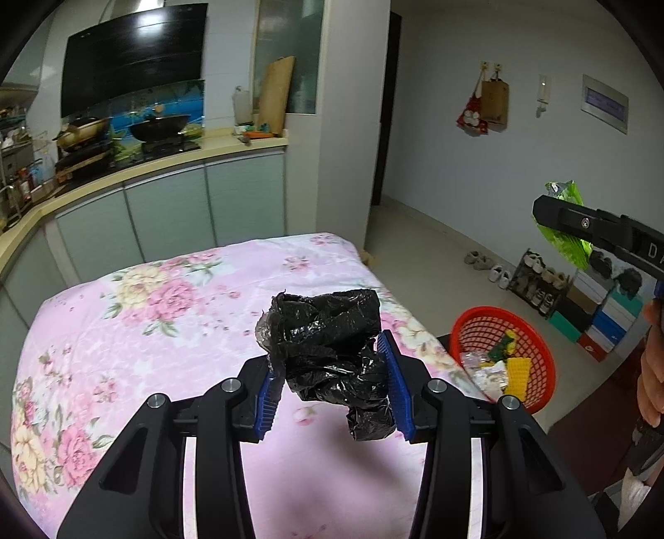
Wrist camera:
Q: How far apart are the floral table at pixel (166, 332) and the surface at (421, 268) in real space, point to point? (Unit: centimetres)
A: about 161cm
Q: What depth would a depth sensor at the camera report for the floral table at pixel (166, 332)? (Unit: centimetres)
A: about 28cm
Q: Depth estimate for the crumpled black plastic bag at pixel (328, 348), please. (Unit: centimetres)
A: about 9cm
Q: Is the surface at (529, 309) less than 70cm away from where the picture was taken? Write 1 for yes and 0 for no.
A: 0
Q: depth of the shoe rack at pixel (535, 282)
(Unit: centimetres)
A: about 134cm
